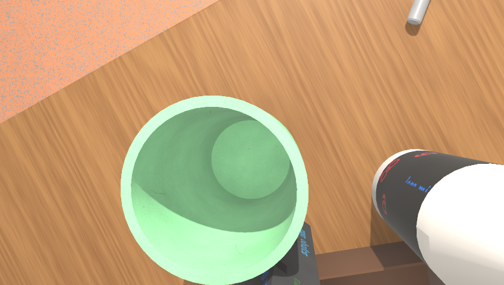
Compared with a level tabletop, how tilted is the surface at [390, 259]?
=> 90 deg.
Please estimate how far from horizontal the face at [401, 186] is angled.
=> 90 deg.
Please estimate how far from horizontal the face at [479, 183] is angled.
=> 60 deg.
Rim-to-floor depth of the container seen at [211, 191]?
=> 0.143 meters.
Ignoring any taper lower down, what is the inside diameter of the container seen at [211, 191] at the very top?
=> 0.074 meters.
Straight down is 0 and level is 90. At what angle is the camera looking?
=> 7 deg.
